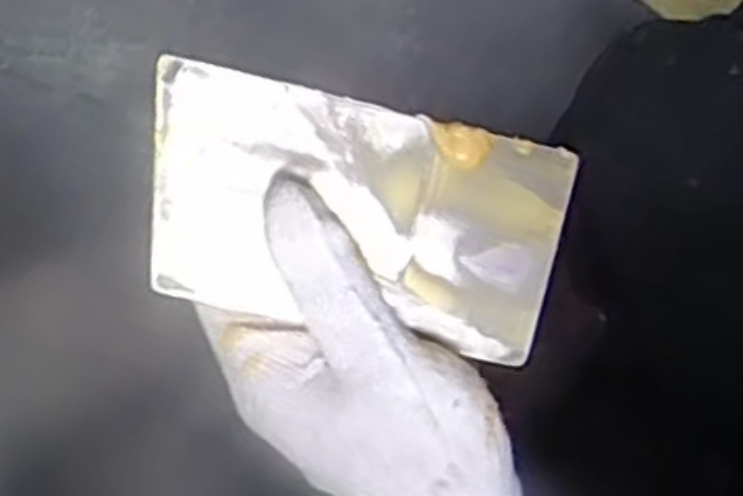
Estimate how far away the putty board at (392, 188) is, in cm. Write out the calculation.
Edges: (153, 168), (553, 265)
Physical size ≈ 13.5 cm
Apparent size = √((553 - 153)² + (265 - 168)²) = 412 px
Focal length ≈ 1030 px
Depth = focal length · physical size / apparent size = 1030 · 13.5 / 412 = 33.8 cm
